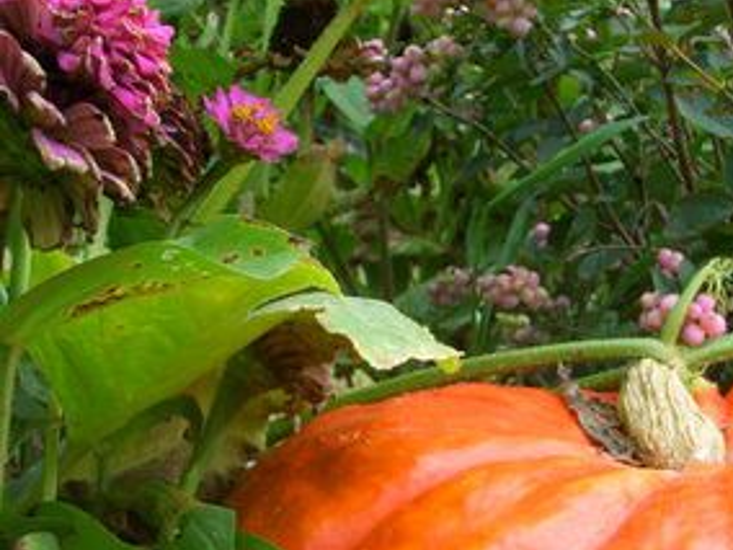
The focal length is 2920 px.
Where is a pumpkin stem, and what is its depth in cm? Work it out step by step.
Location: (667, 419)
Edges: (628, 370), (703, 460)
Apparent size = √((703 − 628)² + (460 − 370)²) = 117 px
Actual size ≈ 4.3 cm
Depth = focal length × actual size / apparent size = 2920 × 4.3 / 117 = 107.3 cm
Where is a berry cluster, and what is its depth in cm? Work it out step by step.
Location: (496, 290)
Edges: (429, 285), (566, 298)
Apparent size = √((566 − 429)² + (298 − 285)²) = 138 px
Actual size ≈ 5.9 cm
Depth = focal length × actual size / apparent size = 2920 × 5.9 / 138 = 124.8 cm
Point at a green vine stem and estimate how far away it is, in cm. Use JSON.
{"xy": [625, 357], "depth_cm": 112.8}
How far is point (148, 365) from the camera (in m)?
0.944
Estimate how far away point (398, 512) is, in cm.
102.5
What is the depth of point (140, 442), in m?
1.012
